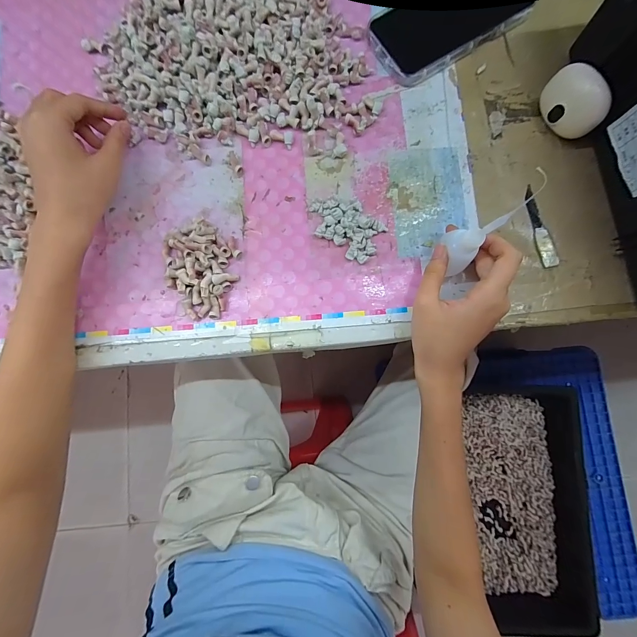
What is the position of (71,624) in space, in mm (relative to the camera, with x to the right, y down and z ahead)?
(-437, 541, 545)

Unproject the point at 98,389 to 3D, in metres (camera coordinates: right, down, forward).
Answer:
(-0.789, 0.254, 1.103)

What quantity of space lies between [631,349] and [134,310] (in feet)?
5.488

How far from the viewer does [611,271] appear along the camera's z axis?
0.286m

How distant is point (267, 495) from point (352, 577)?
0.135 meters

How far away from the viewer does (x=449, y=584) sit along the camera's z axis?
282 millimetres

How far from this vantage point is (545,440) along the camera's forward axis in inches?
26.57

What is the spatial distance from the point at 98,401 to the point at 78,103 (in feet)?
3.722

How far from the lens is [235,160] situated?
29.9 cm

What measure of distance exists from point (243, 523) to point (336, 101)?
18.72 inches

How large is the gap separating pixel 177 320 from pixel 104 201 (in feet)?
0.391

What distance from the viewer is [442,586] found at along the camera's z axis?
0.284 m

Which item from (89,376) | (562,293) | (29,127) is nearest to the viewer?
(29,127)

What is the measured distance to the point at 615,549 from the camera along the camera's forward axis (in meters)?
0.694

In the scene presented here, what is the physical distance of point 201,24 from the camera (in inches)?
12.52

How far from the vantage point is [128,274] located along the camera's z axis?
0.290 meters

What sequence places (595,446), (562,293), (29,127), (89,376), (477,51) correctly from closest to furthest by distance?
(29,127)
(562,293)
(477,51)
(595,446)
(89,376)

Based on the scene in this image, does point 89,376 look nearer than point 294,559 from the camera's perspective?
No

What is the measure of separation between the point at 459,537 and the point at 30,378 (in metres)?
0.395

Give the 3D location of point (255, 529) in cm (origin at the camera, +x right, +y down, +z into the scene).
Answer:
(-7.5, 25.2, 36.7)

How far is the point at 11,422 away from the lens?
0.241m

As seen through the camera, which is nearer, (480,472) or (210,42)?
(210,42)

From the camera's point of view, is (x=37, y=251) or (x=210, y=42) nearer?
(x=37, y=251)
